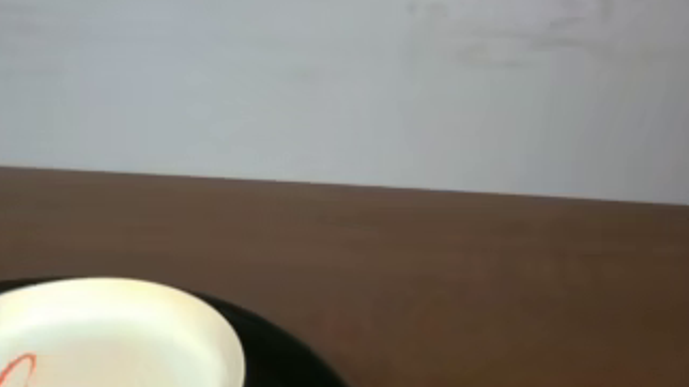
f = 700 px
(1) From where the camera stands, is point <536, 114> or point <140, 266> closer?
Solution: That's point <140, 266>.
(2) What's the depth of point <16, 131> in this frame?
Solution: Its depth is about 63.3 cm.
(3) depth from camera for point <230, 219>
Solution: Estimated at 56.9 cm.
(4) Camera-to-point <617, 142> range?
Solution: 60.8 cm or so.
